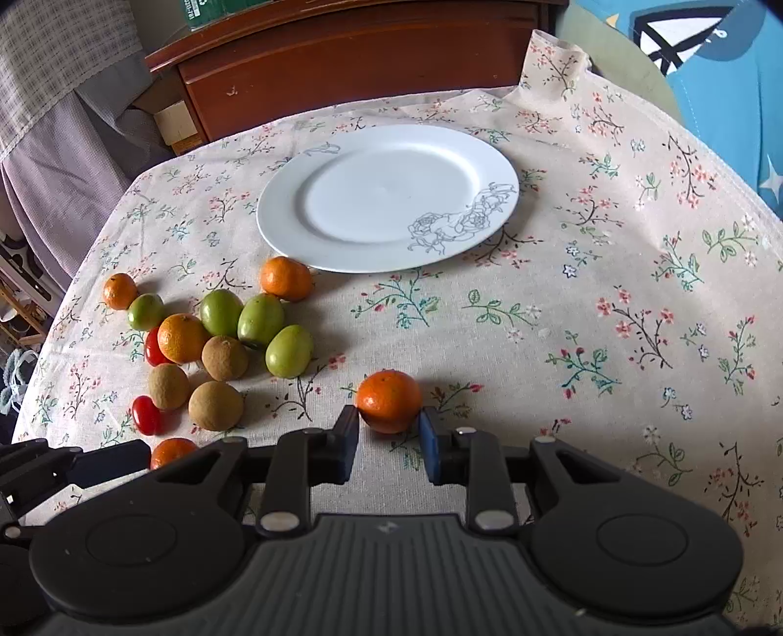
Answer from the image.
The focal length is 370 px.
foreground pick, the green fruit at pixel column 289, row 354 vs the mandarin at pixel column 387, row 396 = the mandarin
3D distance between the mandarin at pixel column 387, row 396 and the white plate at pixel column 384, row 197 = 0.178 meters
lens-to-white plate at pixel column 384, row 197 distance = 0.269 meters
